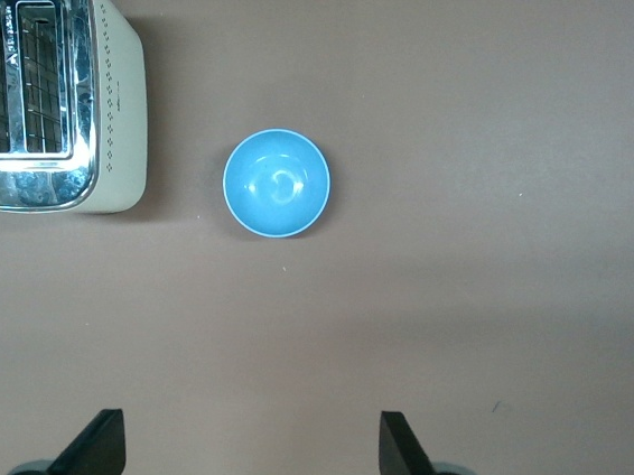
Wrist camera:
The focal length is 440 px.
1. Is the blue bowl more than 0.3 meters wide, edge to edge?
no
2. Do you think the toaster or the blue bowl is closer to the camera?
the toaster
